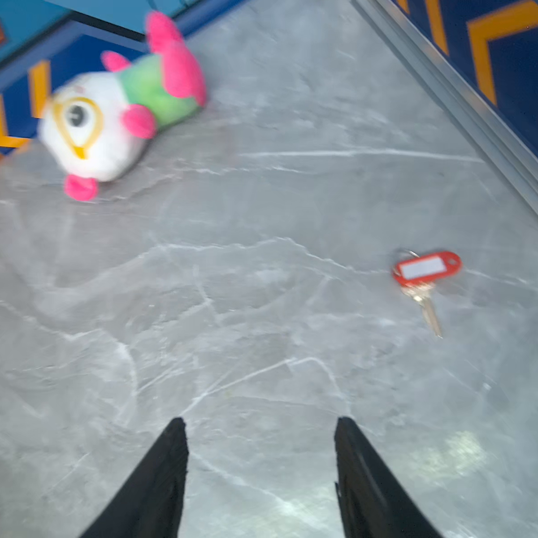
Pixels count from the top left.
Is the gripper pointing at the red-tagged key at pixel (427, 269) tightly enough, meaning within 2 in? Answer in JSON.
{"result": false}

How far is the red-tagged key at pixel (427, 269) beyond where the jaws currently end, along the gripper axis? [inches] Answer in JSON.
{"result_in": 5.9}

